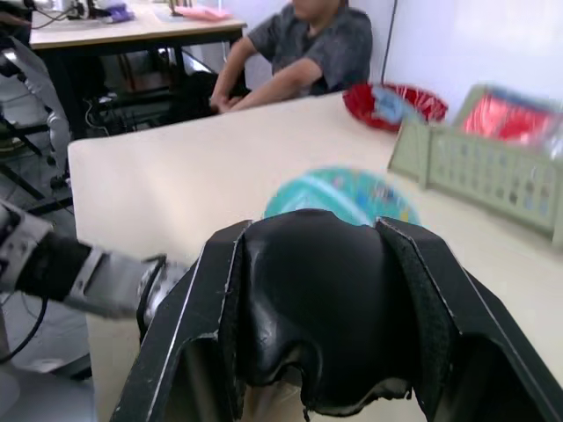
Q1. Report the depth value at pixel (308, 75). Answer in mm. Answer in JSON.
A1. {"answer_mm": 1118}

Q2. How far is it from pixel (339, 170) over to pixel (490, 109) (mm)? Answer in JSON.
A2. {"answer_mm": 482}

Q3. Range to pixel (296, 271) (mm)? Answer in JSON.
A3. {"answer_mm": 70}

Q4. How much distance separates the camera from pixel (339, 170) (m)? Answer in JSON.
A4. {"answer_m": 0.352}

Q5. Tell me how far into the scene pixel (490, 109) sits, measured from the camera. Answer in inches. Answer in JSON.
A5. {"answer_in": 25.8}

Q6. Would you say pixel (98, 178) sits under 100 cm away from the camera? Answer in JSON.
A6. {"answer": true}

